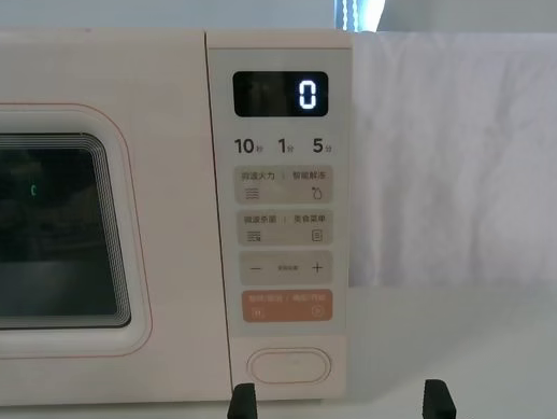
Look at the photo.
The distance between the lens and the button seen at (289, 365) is 11.5 in.
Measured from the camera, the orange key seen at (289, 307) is 10.9 in away.
